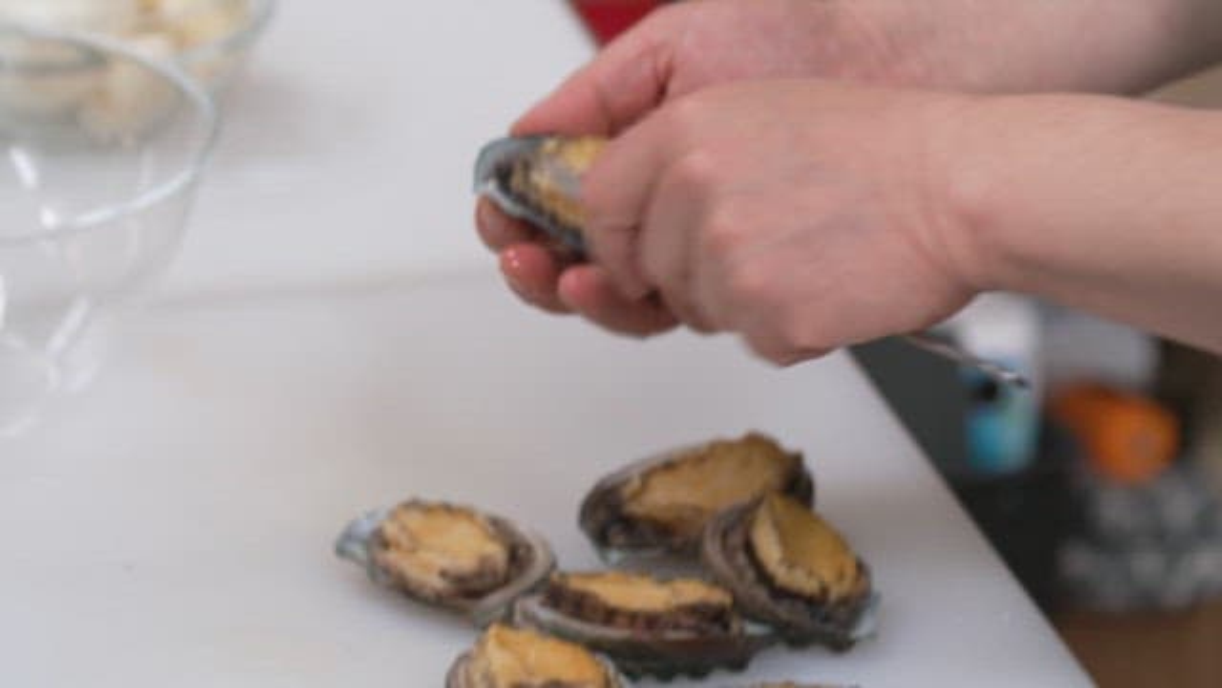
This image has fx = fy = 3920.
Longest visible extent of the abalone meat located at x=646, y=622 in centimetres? approx. 7.5cm
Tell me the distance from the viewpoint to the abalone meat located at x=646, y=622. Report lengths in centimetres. approx. 114.6cm
